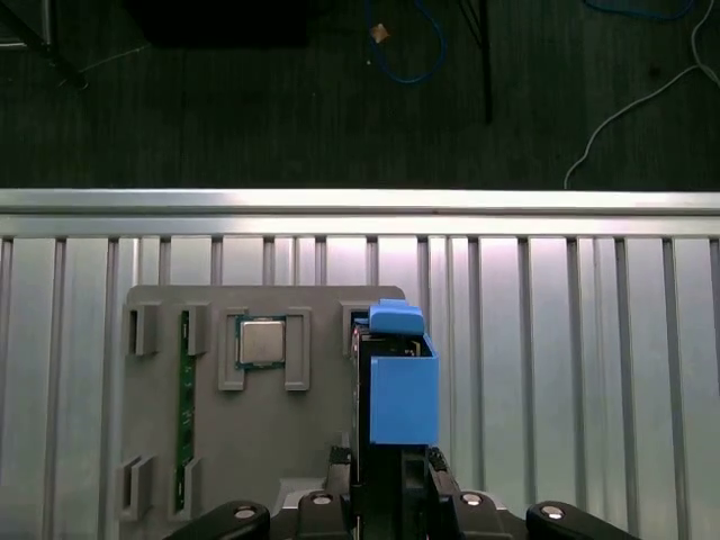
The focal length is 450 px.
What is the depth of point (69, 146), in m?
1.164
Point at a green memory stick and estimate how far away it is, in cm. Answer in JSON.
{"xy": [183, 394], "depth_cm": 30.5}
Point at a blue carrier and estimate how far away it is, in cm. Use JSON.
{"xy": [399, 387], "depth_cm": 12.5}
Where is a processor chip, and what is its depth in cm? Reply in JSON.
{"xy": [261, 340], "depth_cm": 31.9}
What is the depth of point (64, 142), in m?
1.165
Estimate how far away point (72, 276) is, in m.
0.332
